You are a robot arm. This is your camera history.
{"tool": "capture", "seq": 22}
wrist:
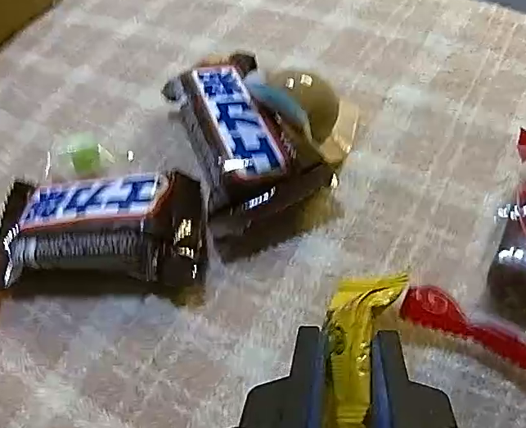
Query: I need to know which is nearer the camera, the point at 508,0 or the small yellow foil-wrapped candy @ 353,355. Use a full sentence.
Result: Looking at the point at 508,0 and the small yellow foil-wrapped candy @ 353,355, the camera sits closer to the small yellow foil-wrapped candy @ 353,355.
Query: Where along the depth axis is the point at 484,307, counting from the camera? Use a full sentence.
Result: The distance between the camera and the point at 484,307 comes out to 5.3 inches.
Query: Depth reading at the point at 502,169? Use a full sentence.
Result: From the viewpoint of this photo, the point at 502,169 is 6.3 inches away.
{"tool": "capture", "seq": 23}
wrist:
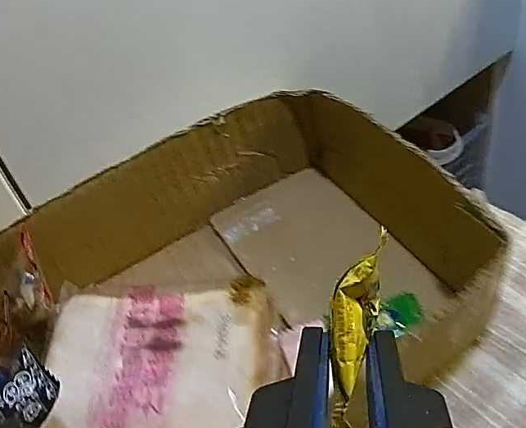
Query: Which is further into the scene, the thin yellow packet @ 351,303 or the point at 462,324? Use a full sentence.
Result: Between the point at 462,324 and the thin yellow packet @ 351,303, the one that lies farther from the camera is the point at 462,324.
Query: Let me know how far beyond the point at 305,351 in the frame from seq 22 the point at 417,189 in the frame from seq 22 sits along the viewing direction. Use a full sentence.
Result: The camera's distance to the point at 417,189 in the frame from seq 22 is greater than its distance to the point at 305,351 in the frame from seq 22 by 2.2 inches.
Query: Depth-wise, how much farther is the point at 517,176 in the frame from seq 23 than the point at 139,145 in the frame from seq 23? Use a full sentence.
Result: The additional distance from the camera to the point at 517,176 in the frame from seq 23, beyond the point at 139,145 in the frame from seq 23, is 15.5 inches.
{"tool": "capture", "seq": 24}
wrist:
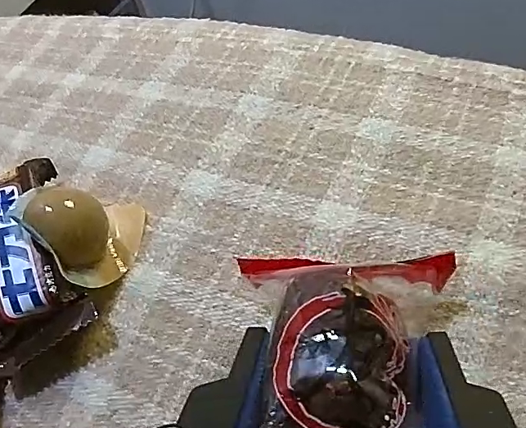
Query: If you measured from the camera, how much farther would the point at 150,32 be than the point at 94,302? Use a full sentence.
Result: Relative to the camera, the point at 150,32 is deeper than the point at 94,302 by 3.1 inches.
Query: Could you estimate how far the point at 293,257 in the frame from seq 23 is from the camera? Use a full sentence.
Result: The image puts the point at 293,257 in the frame from seq 23 at a depth of 10.9 inches.
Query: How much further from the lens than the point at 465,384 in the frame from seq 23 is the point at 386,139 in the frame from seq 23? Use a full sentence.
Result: Along the optical axis, the point at 386,139 in the frame from seq 23 lies beyond the point at 465,384 in the frame from seq 23 by 1.5 inches.
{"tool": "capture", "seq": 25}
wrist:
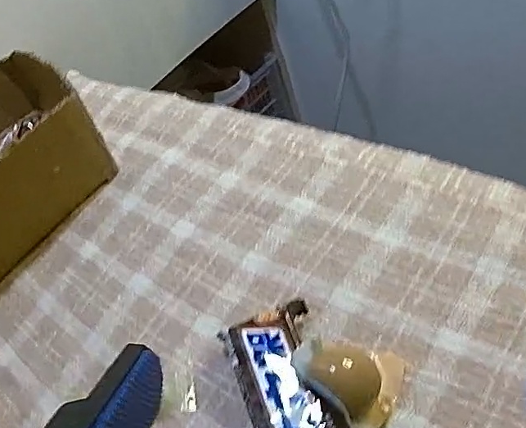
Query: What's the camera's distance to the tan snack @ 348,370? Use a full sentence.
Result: Along the camera's viewing axis, the tan snack @ 348,370 is 6.4 inches out.
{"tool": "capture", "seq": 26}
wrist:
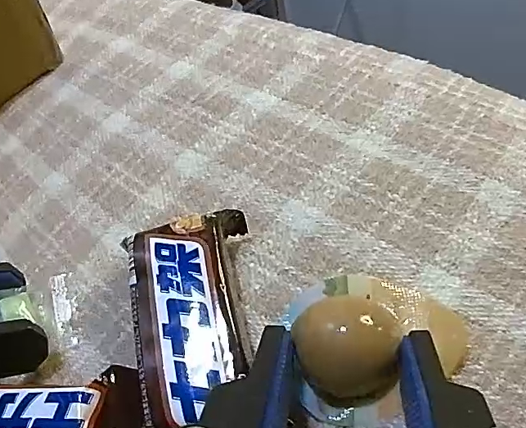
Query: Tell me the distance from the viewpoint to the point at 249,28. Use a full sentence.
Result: The point at 249,28 sits 9.2 inches from the camera.
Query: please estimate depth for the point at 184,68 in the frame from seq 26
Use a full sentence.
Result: The distance from the camera to the point at 184,68 in the frame from seq 26 is 8.7 inches.
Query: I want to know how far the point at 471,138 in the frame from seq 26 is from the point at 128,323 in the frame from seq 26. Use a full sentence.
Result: The straight-line distance between the point at 471,138 in the frame from seq 26 and the point at 128,323 in the frame from seq 26 is 5.1 inches.
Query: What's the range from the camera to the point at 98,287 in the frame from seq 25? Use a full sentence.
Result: Seen from the camera, the point at 98,287 in the frame from seq 25 lies at a depth of 10.1 inches.
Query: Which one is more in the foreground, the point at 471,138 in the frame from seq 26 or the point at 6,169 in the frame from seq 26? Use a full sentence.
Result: Out of the point at 471,138 in the frame from seq 26 and the point at 6,169 in the frame from seq 26, closest to the camera is the point at 471,138 in the frame from seq 26.
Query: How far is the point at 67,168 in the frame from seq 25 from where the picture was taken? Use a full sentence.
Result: The z-distance from the camera to the point at 67,168 in the frame from seq 25 is 11.3 inches.
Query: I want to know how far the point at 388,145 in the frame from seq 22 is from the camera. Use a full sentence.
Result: The range from the camera to the point at 388,145 in the frame from seq 22 is 6.9 inches.
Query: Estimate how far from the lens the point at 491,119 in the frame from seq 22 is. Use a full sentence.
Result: Looking through the camera, the point at 491,119 in the frame from seq 22 is about 6.9 inches away.
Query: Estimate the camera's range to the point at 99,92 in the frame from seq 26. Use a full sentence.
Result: The point at 99,92 in the frame from seq 26 lies at roughly 8.9 inches from the camera.
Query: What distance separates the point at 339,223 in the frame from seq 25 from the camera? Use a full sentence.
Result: In camera coordinates, the point at 339,223 in the frame from seq 25 has a depth of 9.4 inches.
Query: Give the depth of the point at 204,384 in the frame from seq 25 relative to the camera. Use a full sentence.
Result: The depth of the point at 204,384 in the frame from seq 25 is 8.1 inches.
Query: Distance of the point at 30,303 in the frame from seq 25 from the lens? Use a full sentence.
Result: The image puts the point at 30,303 in the frame from seq 25 at a depth of 10.4 inches.
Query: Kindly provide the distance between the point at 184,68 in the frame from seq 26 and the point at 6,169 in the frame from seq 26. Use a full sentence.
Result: The 3D distance between the point at 184,68 in the frame from seq 26 and the point at 6,169 in the frame from seq 26 comes to 3.7 inches.
